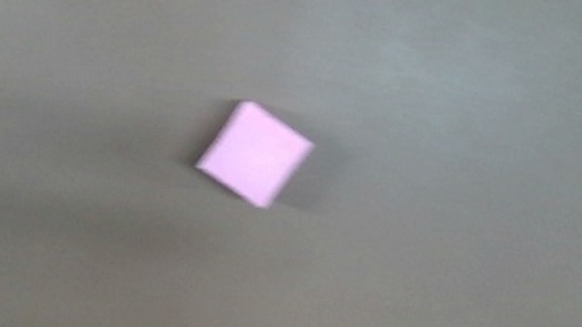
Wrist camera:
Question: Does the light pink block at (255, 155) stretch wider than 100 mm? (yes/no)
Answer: no

